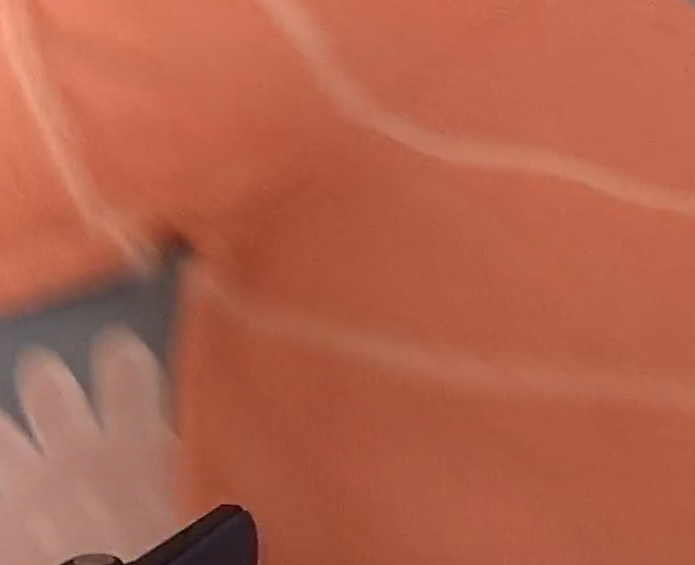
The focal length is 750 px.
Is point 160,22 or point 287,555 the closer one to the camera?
point 287,555

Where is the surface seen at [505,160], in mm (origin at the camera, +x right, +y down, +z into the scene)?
(56, -45, 266)

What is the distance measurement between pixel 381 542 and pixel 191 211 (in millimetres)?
108

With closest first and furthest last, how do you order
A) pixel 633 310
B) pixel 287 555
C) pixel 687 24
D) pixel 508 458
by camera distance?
pixel 287 555, pixel 508 458, pixel 633 310, pixel 687 24

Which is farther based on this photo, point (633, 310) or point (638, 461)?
point (633, 310)

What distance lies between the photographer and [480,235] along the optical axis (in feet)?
0.801

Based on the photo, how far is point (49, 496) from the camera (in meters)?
0.178

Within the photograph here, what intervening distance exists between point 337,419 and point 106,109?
5.12 inches

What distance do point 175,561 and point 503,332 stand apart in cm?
13.9

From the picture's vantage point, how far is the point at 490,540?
0.189 metres

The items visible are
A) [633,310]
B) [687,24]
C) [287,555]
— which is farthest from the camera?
[687,24]

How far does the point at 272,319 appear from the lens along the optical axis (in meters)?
0.208

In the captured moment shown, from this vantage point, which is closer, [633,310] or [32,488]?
[32,488]

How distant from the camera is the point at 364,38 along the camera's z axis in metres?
0.285

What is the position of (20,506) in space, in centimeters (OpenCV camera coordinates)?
(-8.6, 5.4, 17.5)

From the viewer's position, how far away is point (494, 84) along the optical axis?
28.8cm

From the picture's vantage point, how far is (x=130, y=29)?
0.861 feet

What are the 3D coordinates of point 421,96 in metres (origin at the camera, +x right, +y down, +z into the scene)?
(0.026, -0.070, 0.274)

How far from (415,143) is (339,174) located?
0.034 m

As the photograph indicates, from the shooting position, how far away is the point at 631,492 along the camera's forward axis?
0.205 m

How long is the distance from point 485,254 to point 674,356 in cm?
7.4

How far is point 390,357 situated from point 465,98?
4.65 inches

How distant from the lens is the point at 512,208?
254 mm
